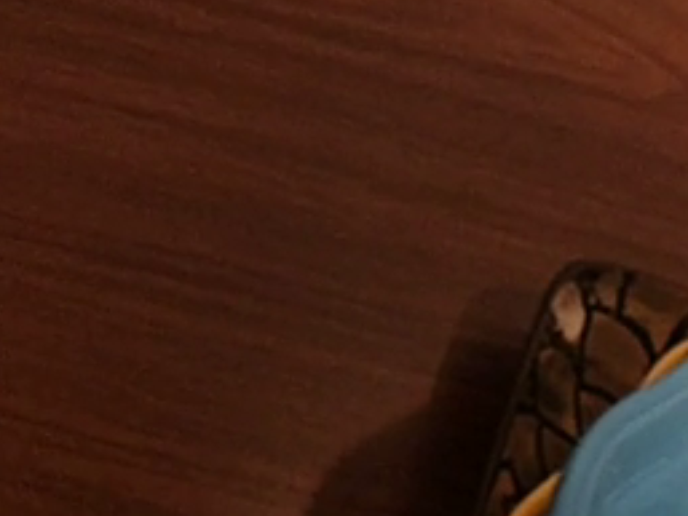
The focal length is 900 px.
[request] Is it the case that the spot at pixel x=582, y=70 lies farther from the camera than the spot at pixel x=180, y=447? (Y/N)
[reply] Y
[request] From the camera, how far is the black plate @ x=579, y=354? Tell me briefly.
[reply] 17.1 centimetres from the camera.
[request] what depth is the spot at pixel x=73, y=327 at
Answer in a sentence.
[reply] It's about 17.4 centimetres away.
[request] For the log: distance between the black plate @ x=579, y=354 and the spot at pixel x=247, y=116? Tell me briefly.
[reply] Roughly 9.0 centimetres in a straight line.
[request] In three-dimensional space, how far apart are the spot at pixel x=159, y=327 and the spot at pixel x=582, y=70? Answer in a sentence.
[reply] They're about 12.9 centimetres apart.
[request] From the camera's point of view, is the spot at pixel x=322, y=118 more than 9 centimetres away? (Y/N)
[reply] Y
